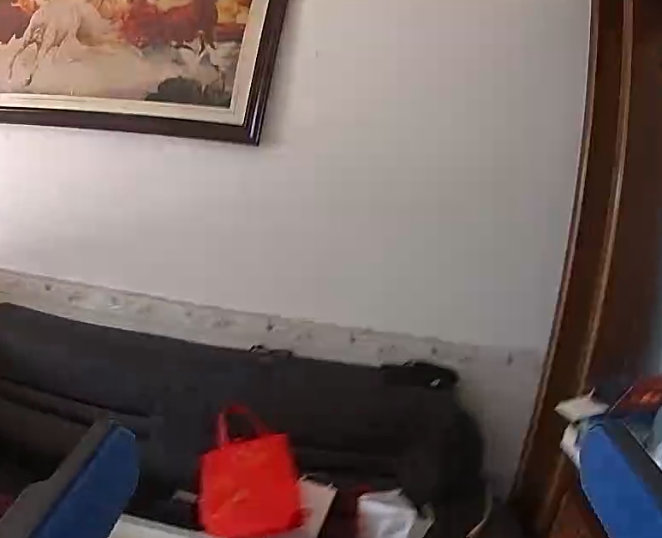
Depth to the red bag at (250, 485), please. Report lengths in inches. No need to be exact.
51 in
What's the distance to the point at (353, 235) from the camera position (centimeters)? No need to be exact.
179 cm
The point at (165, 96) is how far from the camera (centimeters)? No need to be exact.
173 cm
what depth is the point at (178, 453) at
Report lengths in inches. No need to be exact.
59 in
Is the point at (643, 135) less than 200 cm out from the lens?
yes
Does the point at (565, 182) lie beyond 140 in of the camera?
no
